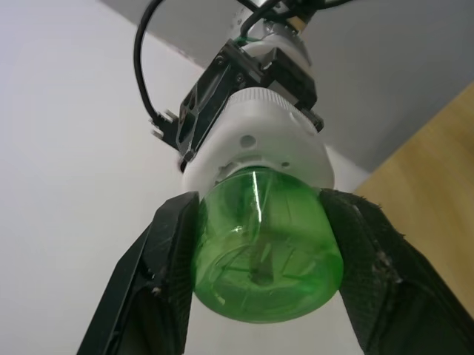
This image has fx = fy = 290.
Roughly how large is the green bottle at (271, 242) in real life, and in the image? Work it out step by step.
Real size: about 4.9 cm
Edges: (260, 322), (282, 173)
Size in pixels = sqrt((282 - 260)^2 + (322 - 173)^2) = 151 px
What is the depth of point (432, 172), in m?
0.395
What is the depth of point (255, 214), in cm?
8.3
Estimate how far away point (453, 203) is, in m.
0.335
